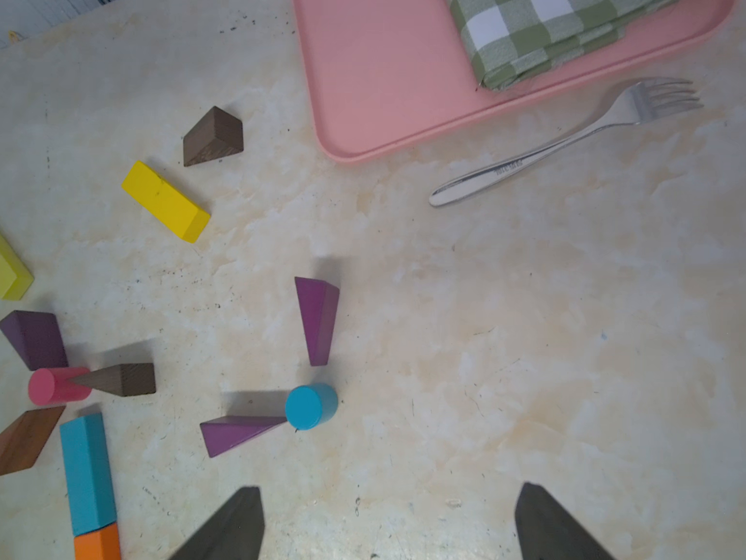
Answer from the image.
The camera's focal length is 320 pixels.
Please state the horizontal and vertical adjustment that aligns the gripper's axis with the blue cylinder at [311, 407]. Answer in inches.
left by 2.3 inches, down by 2.8 inches
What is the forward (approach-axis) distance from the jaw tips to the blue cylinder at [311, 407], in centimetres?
about 11.1 centimetres
